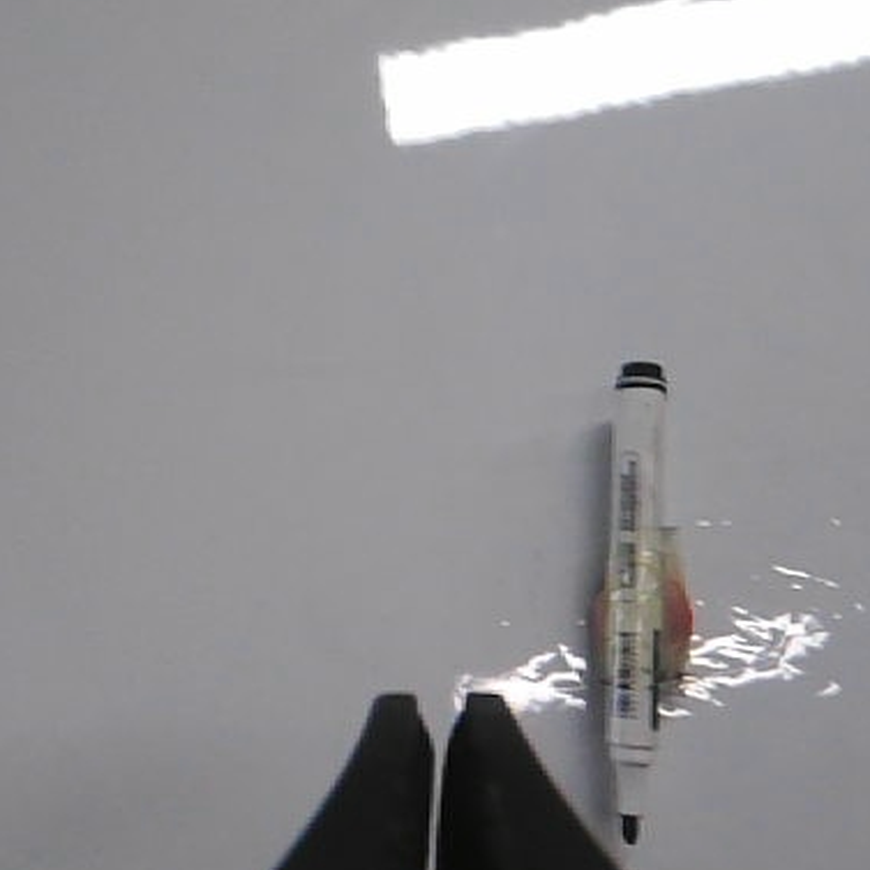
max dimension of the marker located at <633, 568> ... 5.4 inches
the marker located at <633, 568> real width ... 0.6 inches
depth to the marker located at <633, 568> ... 12.8 inches
